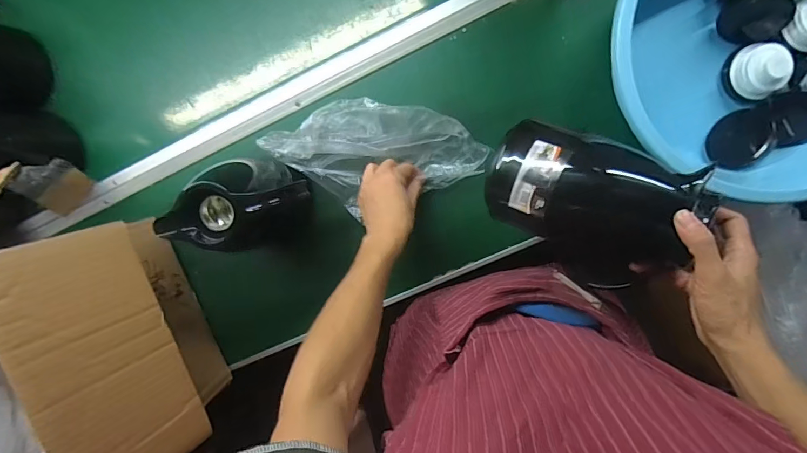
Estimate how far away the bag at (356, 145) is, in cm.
61.5
